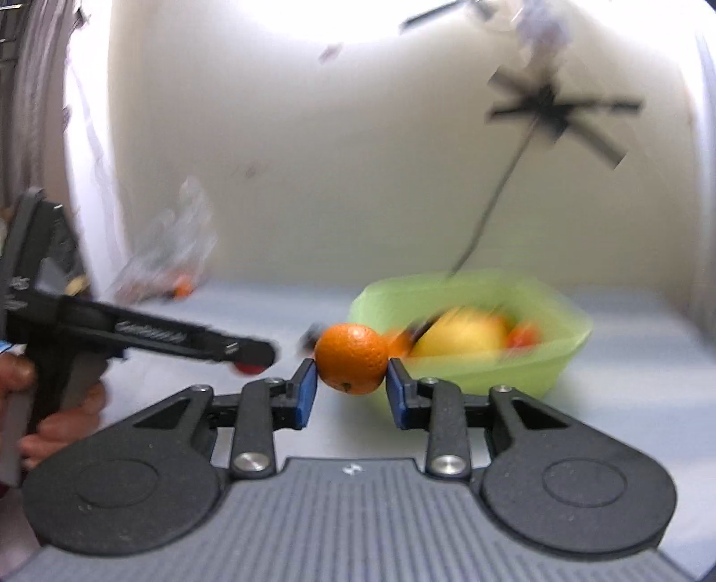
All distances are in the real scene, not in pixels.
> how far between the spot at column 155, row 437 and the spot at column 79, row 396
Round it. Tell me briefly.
Around 6 in, point to point.
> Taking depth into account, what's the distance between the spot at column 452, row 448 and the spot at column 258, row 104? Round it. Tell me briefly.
Looks like 25 in.
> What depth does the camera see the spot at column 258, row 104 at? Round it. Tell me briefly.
About 21 in from the camera.
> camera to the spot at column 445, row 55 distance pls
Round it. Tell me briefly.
Estimated at 15 in.
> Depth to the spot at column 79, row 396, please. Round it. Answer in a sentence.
The spot at column 79, row 396 sits about 6 in away.
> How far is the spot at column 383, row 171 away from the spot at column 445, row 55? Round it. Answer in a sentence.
My estimate is 8 in.
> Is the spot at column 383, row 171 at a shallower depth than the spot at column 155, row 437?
No.
